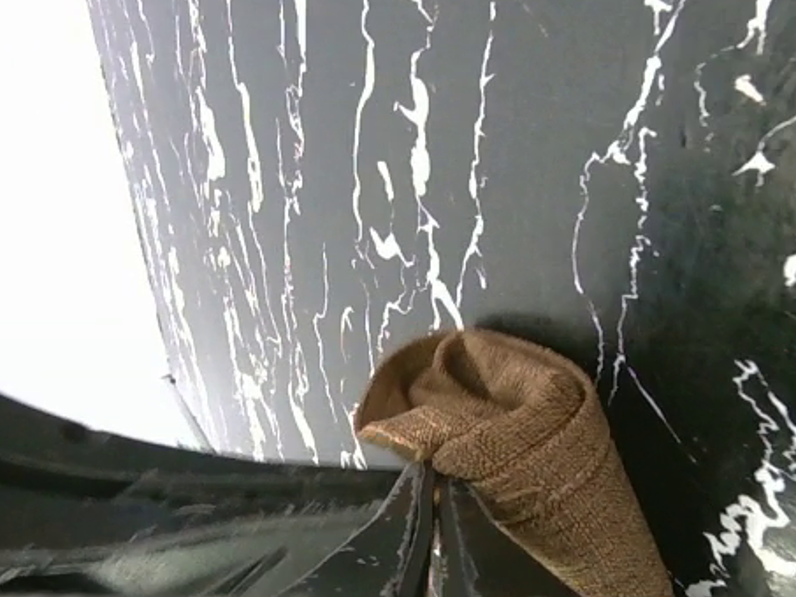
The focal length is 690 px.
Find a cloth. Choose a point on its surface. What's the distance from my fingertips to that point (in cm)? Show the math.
Where the fingertips would meet: at (431, 478), depth: about 14.9 cm
Cloth: at (505, 415), depth: about 14.6 cm
Ahead = object depth - fingertip depth = 14.6 - 14.9 = -0.3 cm
Right of the fingertips: about 1.6 cm
Down from the fingertips: about -1.4 cm
Distance = sqrt(ahead^2 + right^2 + down^2) = sqrt((-0.3)^2 + 1.6^2 + (-1.4)^2) = 2.1 cm
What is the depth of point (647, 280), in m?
0.126
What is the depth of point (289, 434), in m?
0.365
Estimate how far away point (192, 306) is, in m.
0.469
